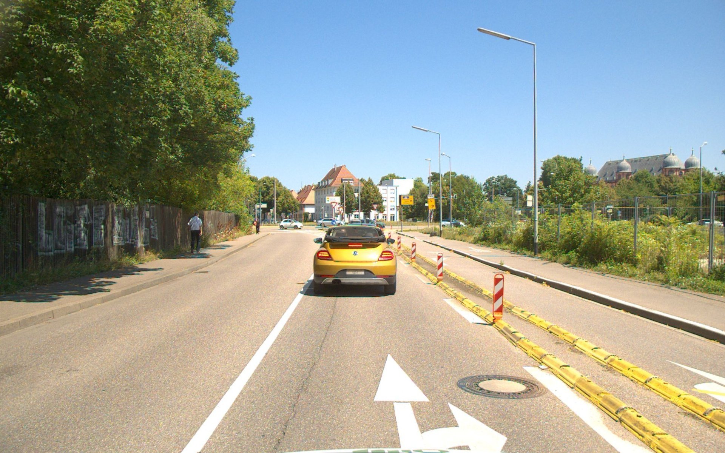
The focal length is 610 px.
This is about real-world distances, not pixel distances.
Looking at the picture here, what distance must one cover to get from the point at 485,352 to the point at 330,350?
1.93m

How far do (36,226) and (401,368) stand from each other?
471 inches

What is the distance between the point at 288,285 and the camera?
1540 centimetres

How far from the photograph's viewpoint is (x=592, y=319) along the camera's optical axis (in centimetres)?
1032

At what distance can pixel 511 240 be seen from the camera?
31112mm

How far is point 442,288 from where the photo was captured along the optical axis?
14839 mm

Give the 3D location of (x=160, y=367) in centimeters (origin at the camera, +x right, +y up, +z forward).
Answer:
(-228, -152, 668)

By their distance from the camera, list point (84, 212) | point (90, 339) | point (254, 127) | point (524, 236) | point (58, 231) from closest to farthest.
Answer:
point (90, 339) → point (58, 231) → point (84, 212) → point (254, 127) → point (524, 236)

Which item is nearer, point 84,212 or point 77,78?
point 77,78

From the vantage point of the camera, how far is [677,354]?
25.1 ft

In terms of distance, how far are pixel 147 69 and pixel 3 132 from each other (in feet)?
8.87

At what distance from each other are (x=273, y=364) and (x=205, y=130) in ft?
57.8

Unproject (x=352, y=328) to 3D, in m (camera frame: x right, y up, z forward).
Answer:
(-0.24, -1.50, 9.08)

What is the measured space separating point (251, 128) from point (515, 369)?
60.7 feet

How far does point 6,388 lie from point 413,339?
188 inches

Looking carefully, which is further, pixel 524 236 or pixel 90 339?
pixel 524 236

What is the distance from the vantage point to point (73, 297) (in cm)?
1244

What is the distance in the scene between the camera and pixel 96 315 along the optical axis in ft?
35.3

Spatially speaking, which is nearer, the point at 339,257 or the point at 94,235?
the point at 339,257

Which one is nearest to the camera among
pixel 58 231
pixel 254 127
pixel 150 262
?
pixel 58 231

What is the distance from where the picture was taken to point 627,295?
12508mm

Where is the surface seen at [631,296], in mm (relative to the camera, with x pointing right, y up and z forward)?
(5392, -1428, 12473)

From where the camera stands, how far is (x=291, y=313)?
1054cm
